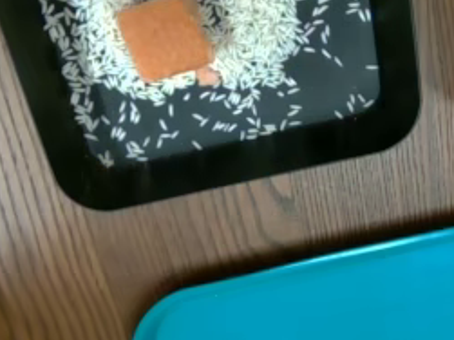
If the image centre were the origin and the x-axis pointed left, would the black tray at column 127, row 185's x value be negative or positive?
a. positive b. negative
a. positive
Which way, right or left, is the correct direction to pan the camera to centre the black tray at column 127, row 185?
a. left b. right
a. left
